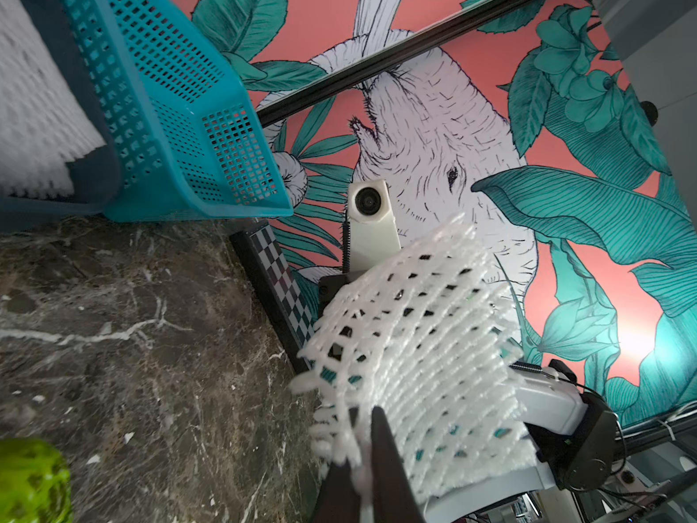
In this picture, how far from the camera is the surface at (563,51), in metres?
0.687

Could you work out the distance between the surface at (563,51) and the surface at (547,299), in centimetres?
56.8

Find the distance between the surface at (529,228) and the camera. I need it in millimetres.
699

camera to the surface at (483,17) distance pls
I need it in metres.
0.698

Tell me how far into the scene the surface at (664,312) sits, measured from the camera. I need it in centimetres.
66.3

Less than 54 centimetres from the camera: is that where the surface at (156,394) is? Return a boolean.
true

